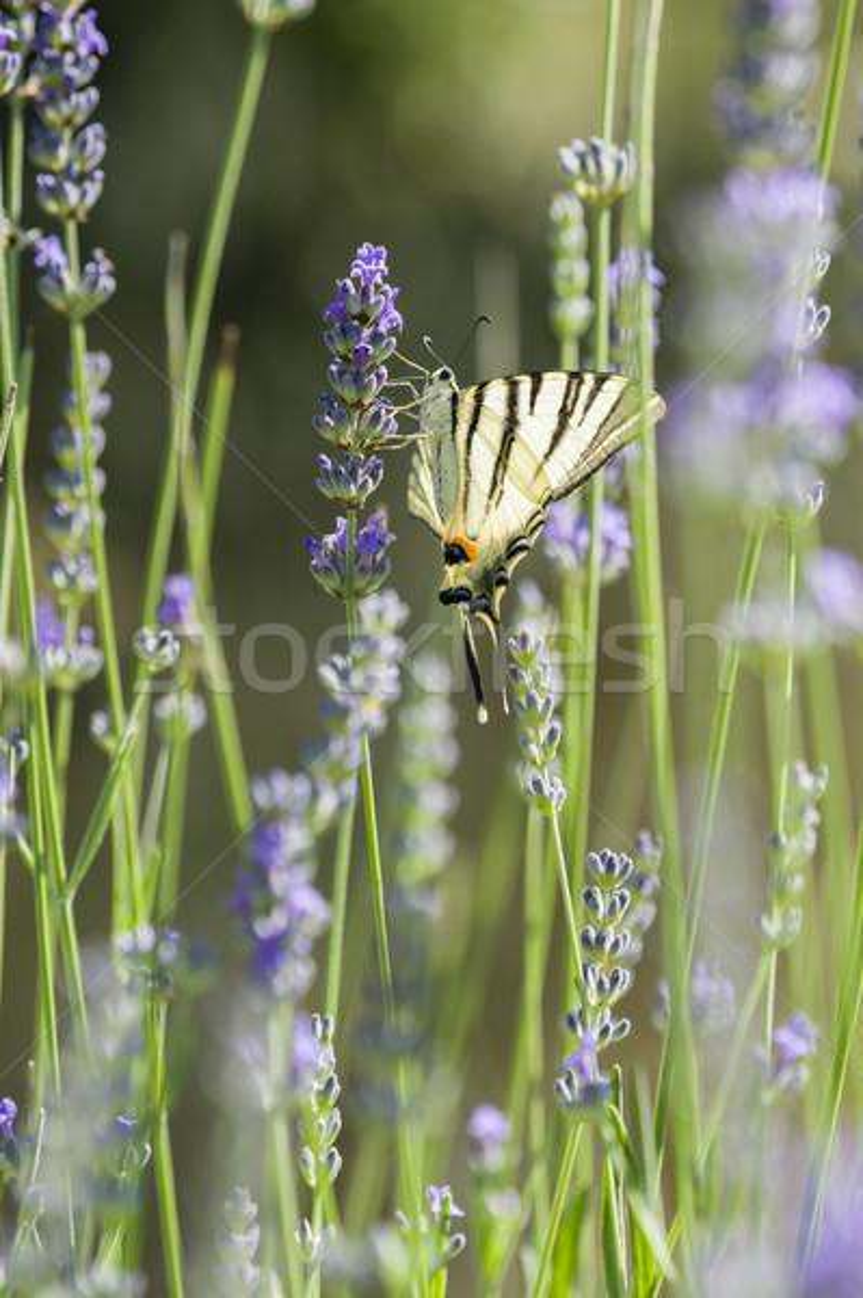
Question: Estimate the distance that separates the tall slender stalk at 104,617 and the green stem at 383,933. Give it in centimetres. Digits only.
Answer: 6.8

Question: Is the scarce swallowtail butterfly at 511,470 out past 60 cm from the camera? Return a boolean.
Answer: false

Question: What distance is the tall slender stalk at 104,617 from the camera at in centimetres? Digits only.
Answer: 34.8

Question: Estimate, in the real 3D scene, the distance from the scarce swallowtail butterfly at 511,470 to the lavender flower spike at 357,425. Give it in centimetres. Digits only.
Answer: 7.2

Question: Estimate the camera's range to the lavender flower spike at 357,425. Give it in centimetres. Digits only.
Answer: 32.6

Question: Give me the depth of pixel 706,1022. Give it in centimetres. Digits only.
Answer: 35.0

Question: Please tell me the depth of pixel 779,85 as seen from the camera. Give it in centimetres. Digits only.
Answer: 33.3

Question: Is the green stem at 383,933 less than 70 cm away from where the picture was taken? Return a boolean.
Answer: true

